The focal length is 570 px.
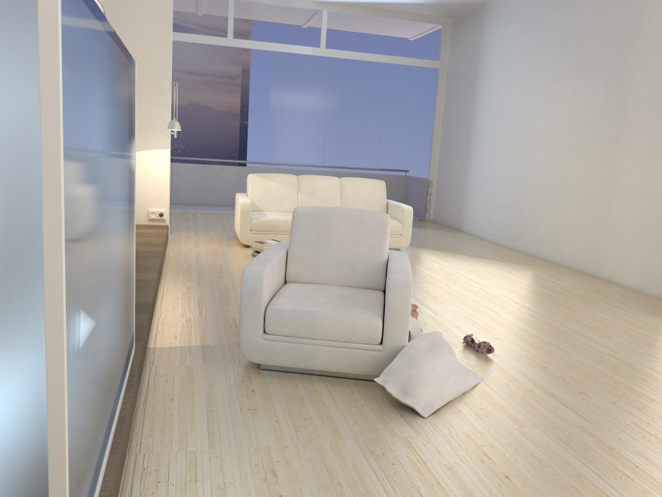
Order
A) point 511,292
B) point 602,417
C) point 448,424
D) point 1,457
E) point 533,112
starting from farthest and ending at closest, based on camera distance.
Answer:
point 533,112 → point 511,292 → point 602,417 → point 448,424 → point 1,457

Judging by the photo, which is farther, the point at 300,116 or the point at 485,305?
the point at 300,116

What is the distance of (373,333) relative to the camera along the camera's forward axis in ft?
9.94

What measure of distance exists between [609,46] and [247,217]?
175 inches

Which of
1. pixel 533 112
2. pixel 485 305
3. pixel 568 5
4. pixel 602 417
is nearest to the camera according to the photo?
pixel 602 417

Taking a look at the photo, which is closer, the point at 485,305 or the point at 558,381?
the point at 558,381

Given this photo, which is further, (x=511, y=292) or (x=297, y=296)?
(x=511, y=292)

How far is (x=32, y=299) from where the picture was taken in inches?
45.3

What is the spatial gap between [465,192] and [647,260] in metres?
4.01

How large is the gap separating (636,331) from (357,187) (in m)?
4.06

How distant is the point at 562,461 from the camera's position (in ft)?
7.89

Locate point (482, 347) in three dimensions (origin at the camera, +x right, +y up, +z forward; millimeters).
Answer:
(967, -629, 3656)

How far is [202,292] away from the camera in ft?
15.4

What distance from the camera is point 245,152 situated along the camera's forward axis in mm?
17414

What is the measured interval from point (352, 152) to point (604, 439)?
798 cm

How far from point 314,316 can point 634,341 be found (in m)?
2.54

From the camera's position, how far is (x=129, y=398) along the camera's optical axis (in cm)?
236

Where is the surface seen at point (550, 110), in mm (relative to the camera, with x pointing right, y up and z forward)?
(2779, 1739, 7259)

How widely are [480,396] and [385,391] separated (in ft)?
1.64

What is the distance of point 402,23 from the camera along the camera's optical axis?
1027cm

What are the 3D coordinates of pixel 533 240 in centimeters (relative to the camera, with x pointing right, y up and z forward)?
(267, 11, 756)

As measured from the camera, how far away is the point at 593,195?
6.45 metres

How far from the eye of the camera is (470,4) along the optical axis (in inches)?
354
